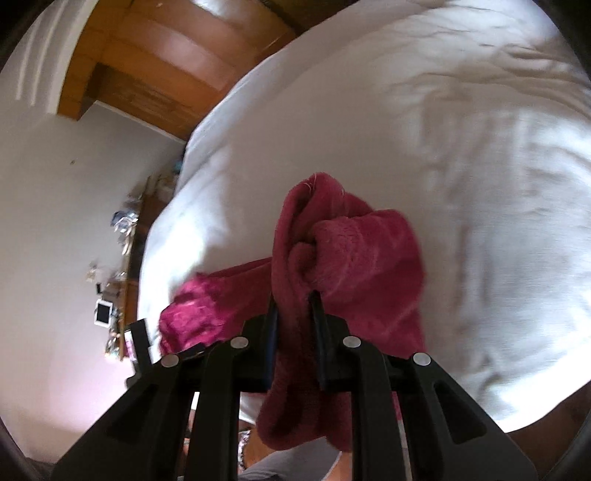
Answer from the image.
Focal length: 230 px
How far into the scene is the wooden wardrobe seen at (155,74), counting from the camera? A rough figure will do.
roughly 74 in
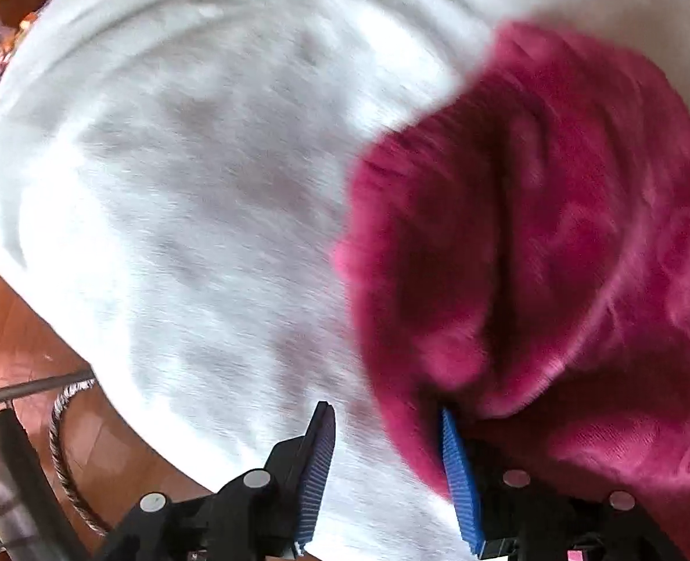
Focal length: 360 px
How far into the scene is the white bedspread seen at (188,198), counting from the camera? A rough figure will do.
roughly 8 in
